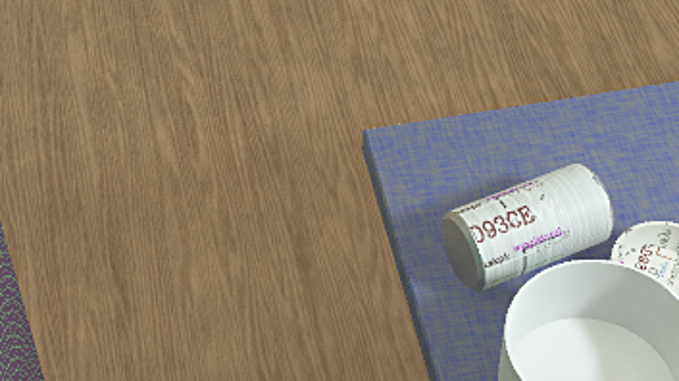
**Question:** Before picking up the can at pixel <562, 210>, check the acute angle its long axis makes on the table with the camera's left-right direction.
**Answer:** 26 degrees.

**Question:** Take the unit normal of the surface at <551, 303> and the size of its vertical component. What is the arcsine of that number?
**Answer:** 1 degree.

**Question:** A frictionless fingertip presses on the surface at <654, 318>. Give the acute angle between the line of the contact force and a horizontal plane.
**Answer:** 1 degree.

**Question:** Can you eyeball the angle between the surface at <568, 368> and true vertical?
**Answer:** 90 degrees.

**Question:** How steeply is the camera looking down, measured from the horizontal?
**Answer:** 51 degrees.

